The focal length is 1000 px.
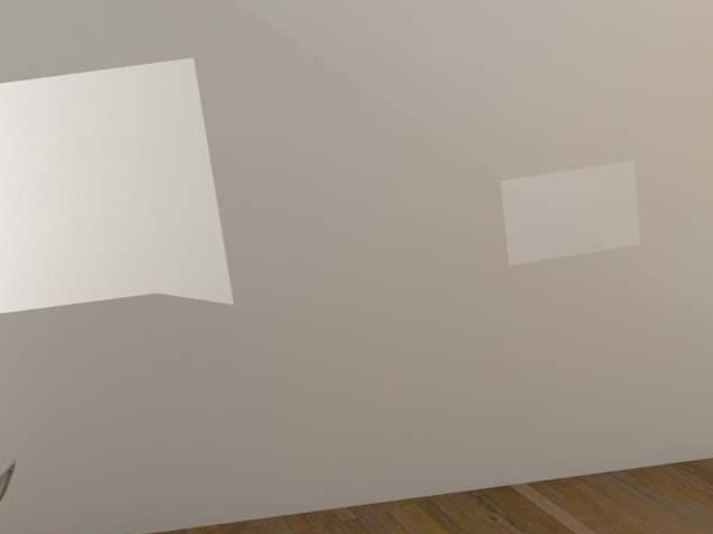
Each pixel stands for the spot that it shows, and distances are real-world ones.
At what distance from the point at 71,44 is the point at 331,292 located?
1193 millimetres

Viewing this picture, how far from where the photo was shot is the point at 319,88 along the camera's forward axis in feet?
10.9

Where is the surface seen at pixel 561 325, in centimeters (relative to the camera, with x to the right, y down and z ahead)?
(73, 21, 356)

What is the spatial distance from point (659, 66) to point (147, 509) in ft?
7.74

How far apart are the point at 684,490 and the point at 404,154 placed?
4.95 feet

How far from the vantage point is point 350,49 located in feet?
10.9

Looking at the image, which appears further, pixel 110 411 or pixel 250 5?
pixel 110 411

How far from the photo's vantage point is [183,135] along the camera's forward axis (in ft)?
10.9

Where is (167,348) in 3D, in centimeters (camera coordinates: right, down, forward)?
(-66, 28, 345)

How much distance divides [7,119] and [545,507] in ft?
7.36

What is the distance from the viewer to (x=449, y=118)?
3.38m

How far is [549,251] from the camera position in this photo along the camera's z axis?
3.50m

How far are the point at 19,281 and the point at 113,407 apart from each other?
549 mm

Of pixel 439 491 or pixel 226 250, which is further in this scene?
pixel 439 491

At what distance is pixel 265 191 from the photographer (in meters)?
3.37

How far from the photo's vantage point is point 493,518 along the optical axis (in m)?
3.41

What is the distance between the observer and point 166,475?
11.6ft

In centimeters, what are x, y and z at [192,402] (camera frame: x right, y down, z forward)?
(-58, 48, 349)

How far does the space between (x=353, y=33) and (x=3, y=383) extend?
5.56ft

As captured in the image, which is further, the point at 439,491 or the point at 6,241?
the point at 439,491

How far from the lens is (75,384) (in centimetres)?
344
